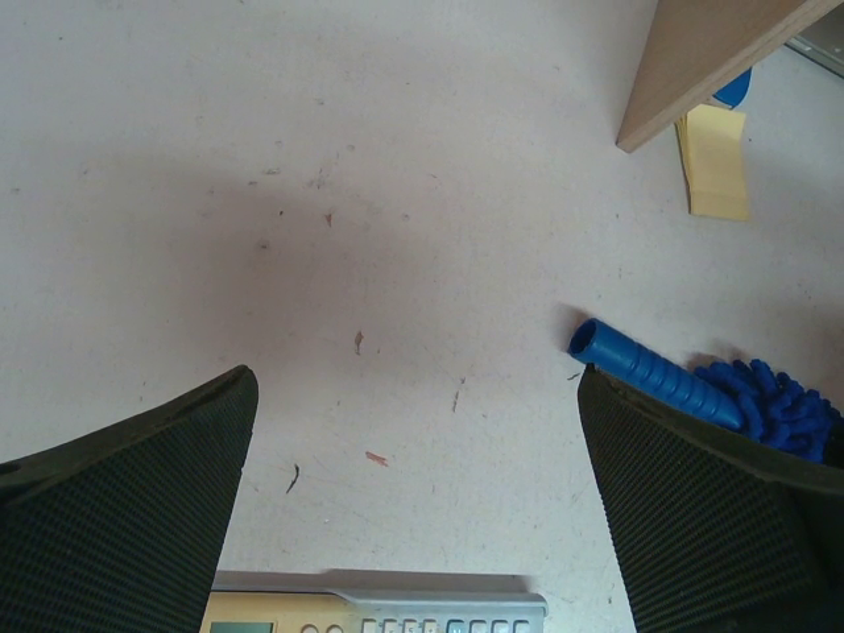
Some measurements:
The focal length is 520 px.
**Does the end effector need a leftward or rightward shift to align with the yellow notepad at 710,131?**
right

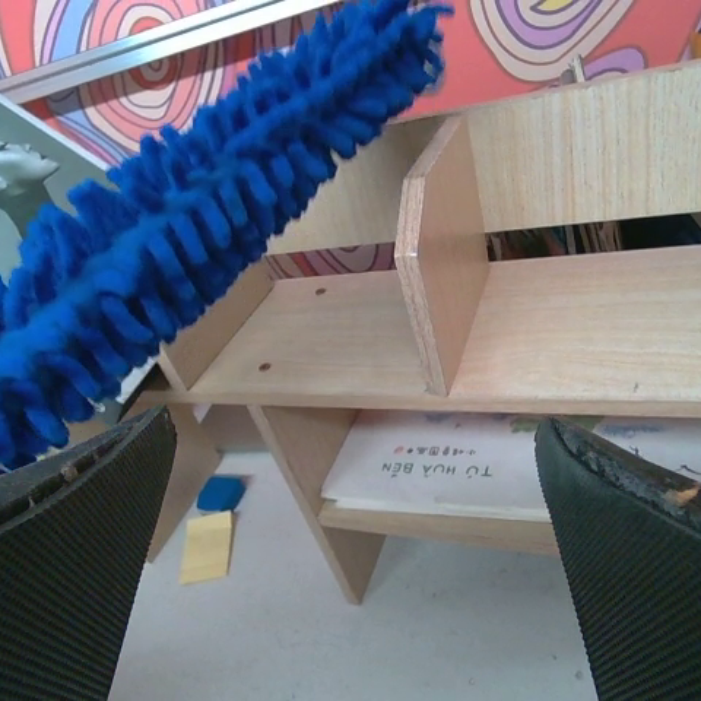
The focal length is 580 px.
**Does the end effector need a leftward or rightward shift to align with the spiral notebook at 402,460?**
right

